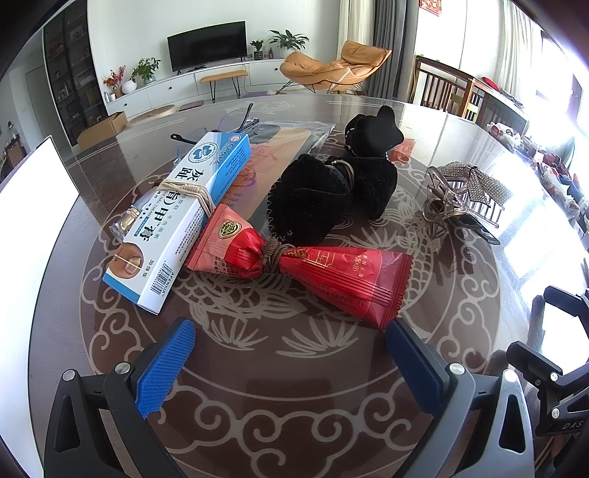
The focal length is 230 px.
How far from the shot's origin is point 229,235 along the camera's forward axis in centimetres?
12.9

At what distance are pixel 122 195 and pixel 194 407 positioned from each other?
0.231 meters

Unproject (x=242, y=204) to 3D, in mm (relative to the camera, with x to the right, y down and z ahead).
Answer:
(-36, -33, 167)

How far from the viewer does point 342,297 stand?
0.116 meters

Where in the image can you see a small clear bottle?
[127, 221]

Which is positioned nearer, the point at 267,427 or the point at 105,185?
the point at 267,427

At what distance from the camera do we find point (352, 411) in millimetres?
92

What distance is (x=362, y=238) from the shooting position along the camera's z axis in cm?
15.8

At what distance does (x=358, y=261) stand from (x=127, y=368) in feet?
0.399

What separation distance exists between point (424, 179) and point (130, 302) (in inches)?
11.71

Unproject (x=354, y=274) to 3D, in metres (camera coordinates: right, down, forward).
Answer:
(0.035, 0.014, 0.116)

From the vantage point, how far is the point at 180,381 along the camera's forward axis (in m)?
0.099

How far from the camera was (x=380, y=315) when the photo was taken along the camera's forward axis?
4.50 inches

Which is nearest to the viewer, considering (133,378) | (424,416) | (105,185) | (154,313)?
(133,378)

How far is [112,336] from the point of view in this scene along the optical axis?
10.9 centimetres

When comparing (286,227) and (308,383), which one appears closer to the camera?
(308,383)

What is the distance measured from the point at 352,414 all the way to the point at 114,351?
14.9cm

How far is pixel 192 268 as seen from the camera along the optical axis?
131mm

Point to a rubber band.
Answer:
(197,191)
